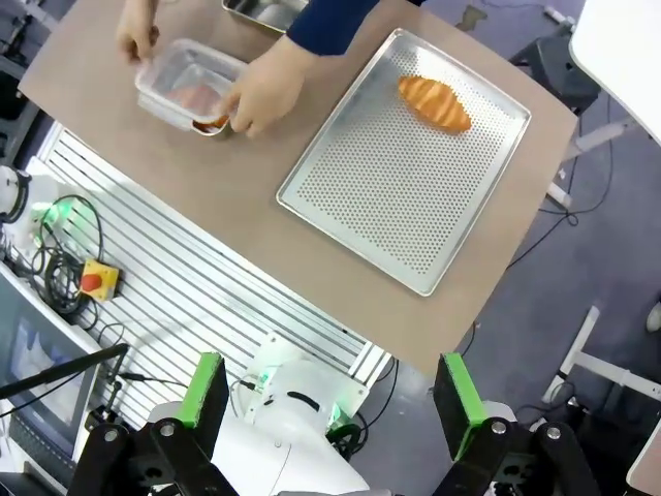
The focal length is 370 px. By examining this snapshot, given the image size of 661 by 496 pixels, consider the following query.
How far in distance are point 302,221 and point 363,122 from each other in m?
0.203

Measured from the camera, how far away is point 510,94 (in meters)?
0.621

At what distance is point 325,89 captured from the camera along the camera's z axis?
629 mm

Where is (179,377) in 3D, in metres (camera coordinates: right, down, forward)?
(-0.342, 0.274, 0.767)

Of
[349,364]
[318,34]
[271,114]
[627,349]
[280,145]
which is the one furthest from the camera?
[627,349]

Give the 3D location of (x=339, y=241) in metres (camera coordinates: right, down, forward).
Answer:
(0.012, -0.023, 0.615)

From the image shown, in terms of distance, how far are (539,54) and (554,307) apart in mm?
1064

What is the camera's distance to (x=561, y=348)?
1467 mm

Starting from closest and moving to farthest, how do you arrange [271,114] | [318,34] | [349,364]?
[318,34]
[271,114]
[349,364]

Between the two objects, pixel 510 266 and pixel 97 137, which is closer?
pixel 97 137

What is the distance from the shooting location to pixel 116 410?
76.1 cm

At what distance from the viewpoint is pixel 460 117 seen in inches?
23.09

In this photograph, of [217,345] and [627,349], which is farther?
[627,349]

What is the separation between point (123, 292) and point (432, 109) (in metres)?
0.748

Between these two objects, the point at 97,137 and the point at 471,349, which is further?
the point at 471,349

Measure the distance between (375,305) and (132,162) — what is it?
52.2 centimetres

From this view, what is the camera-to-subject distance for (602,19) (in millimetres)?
620

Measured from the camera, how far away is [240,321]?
76.4cm

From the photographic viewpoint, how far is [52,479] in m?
0.703

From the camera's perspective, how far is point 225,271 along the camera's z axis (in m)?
0.766

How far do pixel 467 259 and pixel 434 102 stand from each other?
0.272 metres

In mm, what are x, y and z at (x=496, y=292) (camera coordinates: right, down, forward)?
(693, 159, 1481)

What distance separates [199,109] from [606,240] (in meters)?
1.781
